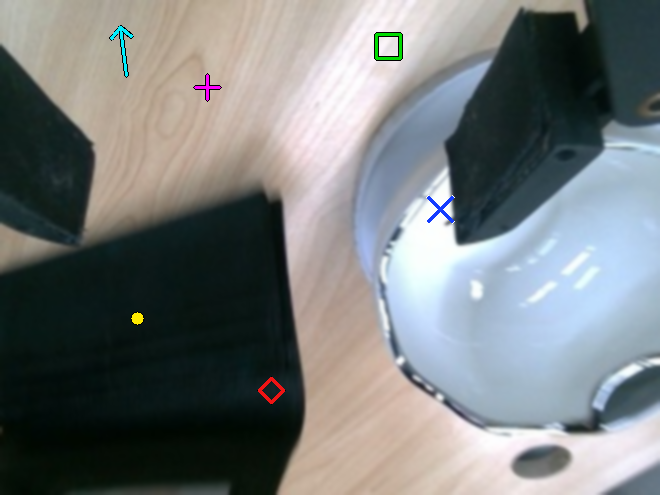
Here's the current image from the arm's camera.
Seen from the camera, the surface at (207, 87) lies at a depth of 0.211 metres.
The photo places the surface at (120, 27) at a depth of 0.196 metres.
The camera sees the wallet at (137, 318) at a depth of 0.209 metres.
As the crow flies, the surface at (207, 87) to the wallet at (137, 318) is 0.115 metres.
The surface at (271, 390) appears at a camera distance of 0.177 metres.
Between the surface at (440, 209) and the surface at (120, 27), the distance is 0.172 metres.
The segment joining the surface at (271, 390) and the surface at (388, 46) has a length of 0.159 metres.
